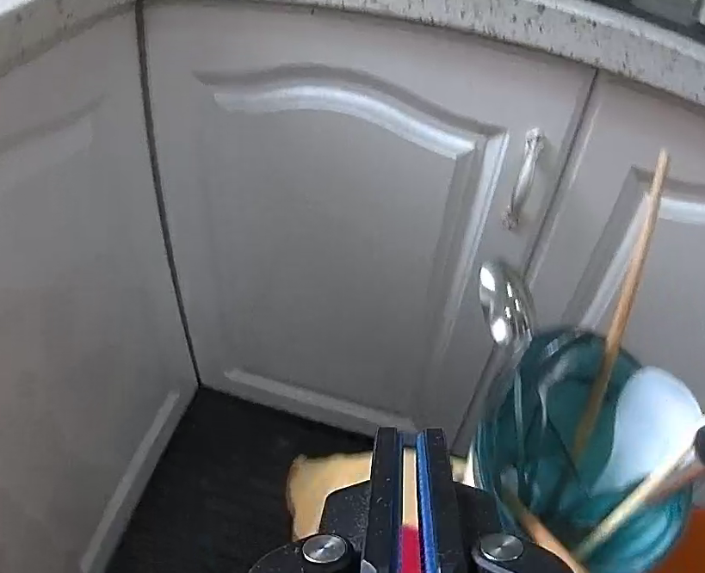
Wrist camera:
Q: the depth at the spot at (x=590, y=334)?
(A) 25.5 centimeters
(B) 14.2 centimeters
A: A
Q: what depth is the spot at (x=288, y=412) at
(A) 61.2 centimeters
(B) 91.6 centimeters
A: B
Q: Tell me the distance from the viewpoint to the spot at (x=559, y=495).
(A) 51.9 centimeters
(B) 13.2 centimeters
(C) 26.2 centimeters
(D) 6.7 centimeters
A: C
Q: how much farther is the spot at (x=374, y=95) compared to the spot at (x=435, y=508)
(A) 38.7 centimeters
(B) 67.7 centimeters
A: A
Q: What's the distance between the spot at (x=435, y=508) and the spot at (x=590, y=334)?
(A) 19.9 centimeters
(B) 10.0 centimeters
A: A
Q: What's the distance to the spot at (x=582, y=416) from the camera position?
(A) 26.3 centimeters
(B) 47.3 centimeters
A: A
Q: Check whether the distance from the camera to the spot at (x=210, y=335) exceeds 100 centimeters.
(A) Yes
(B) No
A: B
